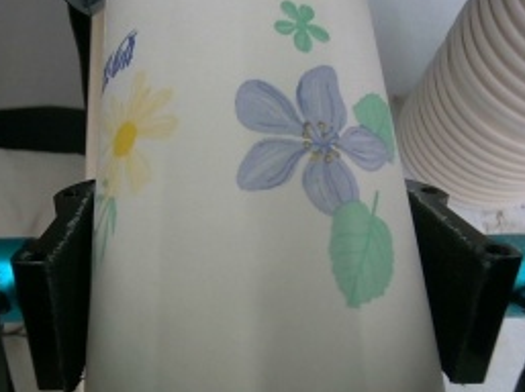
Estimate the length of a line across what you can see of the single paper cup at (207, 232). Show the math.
True size ≈ 4.6 cm
Edges: (94, 232), (413, 232)
Size in pixels = 413 - 94 = 319 px
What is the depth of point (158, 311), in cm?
5.6
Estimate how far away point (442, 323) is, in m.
0.078
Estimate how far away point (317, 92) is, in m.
0.061
